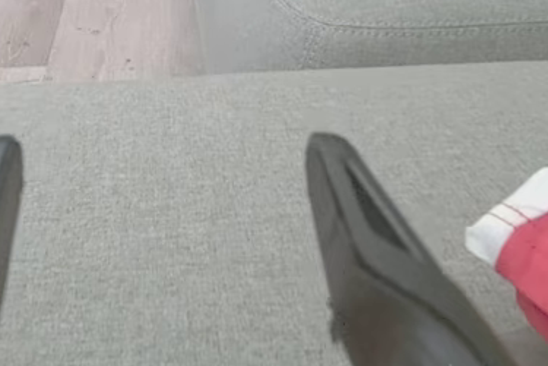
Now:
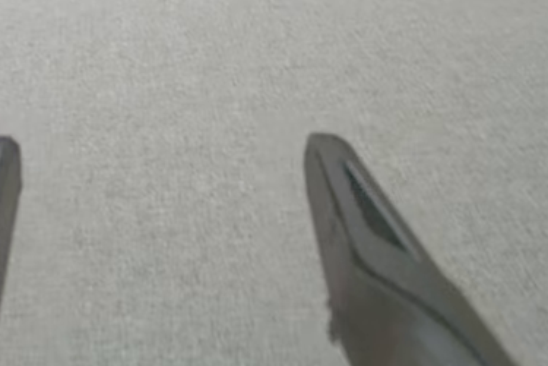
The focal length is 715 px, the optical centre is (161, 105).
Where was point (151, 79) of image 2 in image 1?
[150, 227]
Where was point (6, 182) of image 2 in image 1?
on the gripper
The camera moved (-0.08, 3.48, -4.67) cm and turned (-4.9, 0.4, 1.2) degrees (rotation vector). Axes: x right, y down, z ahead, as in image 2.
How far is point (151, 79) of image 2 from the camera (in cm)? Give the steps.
Same point in image 1: (150, 227)
Lens distortion: small
Without the rotation = (150, 227) rotated by (4.9, -0.4, -1.2) degrees = (147, 165)
Parallax in y = 165 - 79 = 86 px
Pixels from centre = 165 - 105 = 60 px
Depth = (focal length × move down - pixels from centre × move ahead) / parallax = (715 × 3.48 - 60 × (-4.67)) / 86 = (2488.2 - (-280.2)) / 86 = 2768.4 / 86 = 32.2 cm
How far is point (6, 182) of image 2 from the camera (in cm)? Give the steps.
Same point in image 1: it moves with the camera, so can't triangulate
Depth ≈ 9.4 cm
